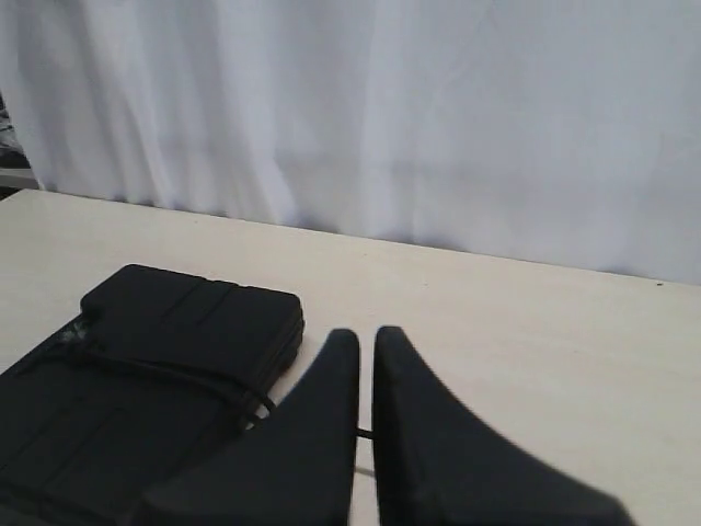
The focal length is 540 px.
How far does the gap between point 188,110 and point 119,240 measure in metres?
0.209

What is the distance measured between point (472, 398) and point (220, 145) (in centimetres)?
48.3

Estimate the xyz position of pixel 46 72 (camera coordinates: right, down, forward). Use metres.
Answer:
(-0.437, -0.244, 0.787)

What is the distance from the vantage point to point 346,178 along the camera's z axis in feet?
2.407

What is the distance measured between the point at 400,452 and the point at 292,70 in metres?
0.657

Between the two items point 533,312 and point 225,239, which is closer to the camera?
point 533,312

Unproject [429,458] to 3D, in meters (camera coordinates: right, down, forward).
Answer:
(0.010, 0.026, 0.066)

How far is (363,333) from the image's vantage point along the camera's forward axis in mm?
586

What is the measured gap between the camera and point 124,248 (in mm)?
748

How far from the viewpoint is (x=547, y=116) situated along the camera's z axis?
610 millimetres

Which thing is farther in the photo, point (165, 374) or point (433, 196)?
point (433, 196)

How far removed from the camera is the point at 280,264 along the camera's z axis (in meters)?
0.707

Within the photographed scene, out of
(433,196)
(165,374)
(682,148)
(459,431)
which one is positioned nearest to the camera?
(459,431)

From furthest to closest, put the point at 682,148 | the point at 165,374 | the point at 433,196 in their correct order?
1. the point at 433,196
2. the point at 682,148
3. the point at 165,374

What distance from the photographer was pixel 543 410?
49.2 centimetres

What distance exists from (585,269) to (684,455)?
0.921 ft

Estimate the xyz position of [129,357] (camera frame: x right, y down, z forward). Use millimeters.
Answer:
(-190, 100, 470)

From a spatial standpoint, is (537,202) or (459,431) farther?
(537,202)

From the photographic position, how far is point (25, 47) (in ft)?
2.544

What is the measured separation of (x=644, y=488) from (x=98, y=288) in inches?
20.88

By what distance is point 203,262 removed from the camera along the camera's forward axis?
71.4cm

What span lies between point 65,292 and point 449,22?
1.804 feet

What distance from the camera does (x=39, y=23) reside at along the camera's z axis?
0.746 metres
